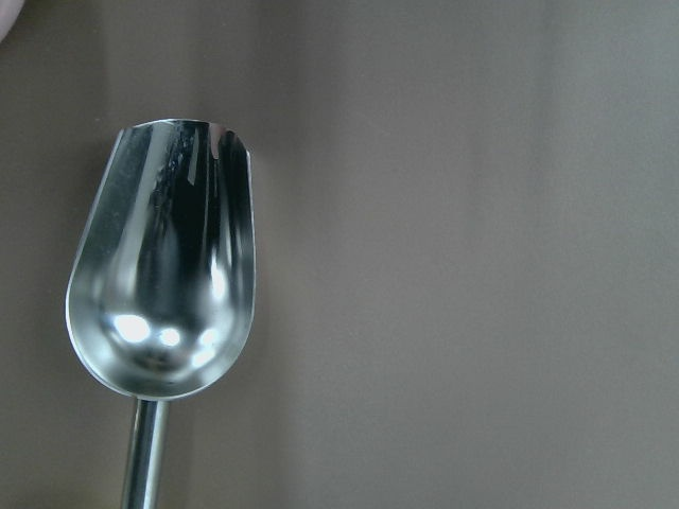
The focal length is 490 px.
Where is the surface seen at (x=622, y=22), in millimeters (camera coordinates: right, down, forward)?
(148, -121, 256)

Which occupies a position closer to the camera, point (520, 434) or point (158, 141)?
point (158, 141)

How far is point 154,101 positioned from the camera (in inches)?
10.73

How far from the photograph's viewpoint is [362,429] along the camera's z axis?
0.30 m

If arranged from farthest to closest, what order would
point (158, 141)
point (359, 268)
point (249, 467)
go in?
1. point (249, 467)
2. point (359, 268)
3. point (158, 141)

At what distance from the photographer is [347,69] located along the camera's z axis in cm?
26.6

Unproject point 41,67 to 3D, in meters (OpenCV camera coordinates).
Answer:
(-0.166, -0.103, 0.271)

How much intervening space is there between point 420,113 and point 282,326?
14.5cm

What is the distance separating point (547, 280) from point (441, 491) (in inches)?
5.79

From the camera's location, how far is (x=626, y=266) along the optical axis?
278mm

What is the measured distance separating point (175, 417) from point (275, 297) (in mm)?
101

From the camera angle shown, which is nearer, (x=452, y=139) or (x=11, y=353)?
(x=452, y=139)

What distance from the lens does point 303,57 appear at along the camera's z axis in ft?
0.87

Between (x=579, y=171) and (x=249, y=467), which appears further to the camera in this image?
(x=249, y=467)

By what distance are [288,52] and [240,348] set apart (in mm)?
160

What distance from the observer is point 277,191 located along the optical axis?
0.28 meters

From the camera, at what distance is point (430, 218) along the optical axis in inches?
10.95

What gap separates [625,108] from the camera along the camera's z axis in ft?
0.86

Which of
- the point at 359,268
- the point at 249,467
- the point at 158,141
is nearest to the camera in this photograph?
the point at 158,141

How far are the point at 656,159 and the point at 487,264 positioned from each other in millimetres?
107

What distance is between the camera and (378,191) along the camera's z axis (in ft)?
0.91

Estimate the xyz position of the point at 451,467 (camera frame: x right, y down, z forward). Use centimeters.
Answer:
(6.9, 13.3, 30.4)

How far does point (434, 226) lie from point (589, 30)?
0.427ft
